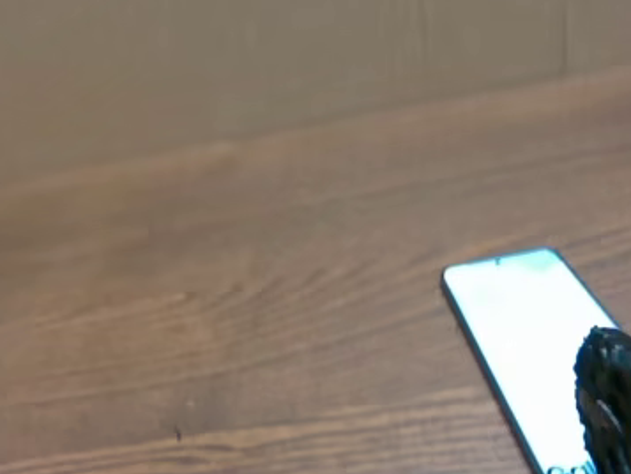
> How far do the arm's fingertips sit from the phone? Measure in mm.
284 mm
